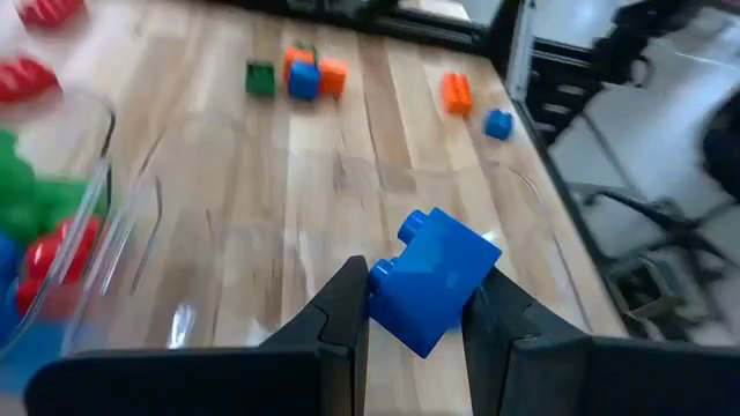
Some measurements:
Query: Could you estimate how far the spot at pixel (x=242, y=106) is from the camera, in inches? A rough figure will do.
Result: 16
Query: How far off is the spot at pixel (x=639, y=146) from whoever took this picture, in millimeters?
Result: 2060
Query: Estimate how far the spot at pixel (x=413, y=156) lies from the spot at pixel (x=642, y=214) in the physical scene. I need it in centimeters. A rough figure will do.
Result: 186
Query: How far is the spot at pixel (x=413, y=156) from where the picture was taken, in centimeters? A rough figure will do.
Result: 42
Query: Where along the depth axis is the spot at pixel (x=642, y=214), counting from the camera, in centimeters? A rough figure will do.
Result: 179
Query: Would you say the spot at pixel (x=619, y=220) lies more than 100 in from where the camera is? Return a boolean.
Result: false
